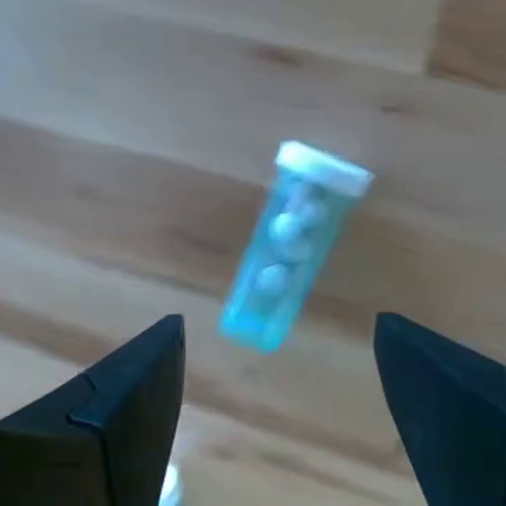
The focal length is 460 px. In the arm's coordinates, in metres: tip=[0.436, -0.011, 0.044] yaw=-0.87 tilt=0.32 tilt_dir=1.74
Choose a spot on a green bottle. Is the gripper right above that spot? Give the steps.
Green bottle: pixel (288, 262)
Where the gripper would land: (313, 280)
Error right in the image ≈ -0.008 m
Error up in the image ≈ 0.006 m
Image right, in the arm's axes = (cos(yaw), sin(yaw)) = (cos(-0.87), sin(-0.87)) = (0.645, -0.764)
Image up, in the arm's axes = (-sin(yaw), cos(yaw)) = (0.764, 0.645)
Move = error right × image right + error up × image up = -0.008 × (0.645, -0.764) + 0.006 × (0.764, 0.645) = (-0.001, 0.010) m
New position = tip + move = (0.436, -0.011) + (-0.001, 0.010) = (0.435, -0.001) m
Distance to move = √((-0.001)² + 0.010²) = 0.010 m
Lined up (within 0.02 m)? 0.010 < 0.02, so yes
